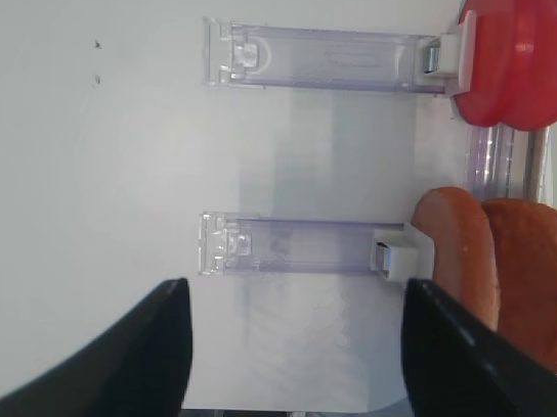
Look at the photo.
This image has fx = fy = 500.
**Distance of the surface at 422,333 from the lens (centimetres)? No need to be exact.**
Somewhere near 10 centimetres.

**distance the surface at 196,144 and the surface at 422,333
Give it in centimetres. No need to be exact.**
My estimate is 23 centimetres.

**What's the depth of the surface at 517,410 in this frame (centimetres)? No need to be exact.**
Maybe 7 centimetres.

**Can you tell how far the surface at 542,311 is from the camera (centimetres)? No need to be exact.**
I'd say 24 centimetres.

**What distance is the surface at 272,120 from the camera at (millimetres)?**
Roughly 303 millimetres from the viewpoint.

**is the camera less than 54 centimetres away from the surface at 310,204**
yes

